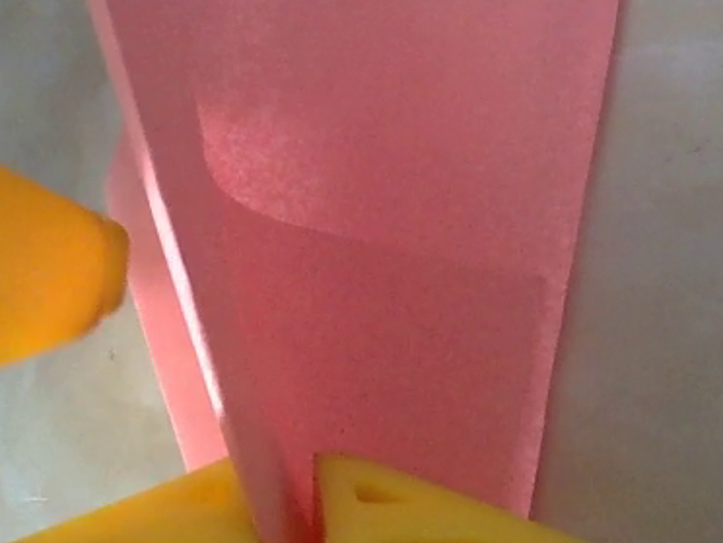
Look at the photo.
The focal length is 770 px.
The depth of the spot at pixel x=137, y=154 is 15.3 centimetres.
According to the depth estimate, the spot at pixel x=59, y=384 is 16.3 centimetres from the camera.
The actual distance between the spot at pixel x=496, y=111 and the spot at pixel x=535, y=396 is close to 3.8 centimetres.
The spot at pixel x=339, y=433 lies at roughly 10.8 centimetres from the camera.
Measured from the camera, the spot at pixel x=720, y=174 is 9.2 centimetres away.
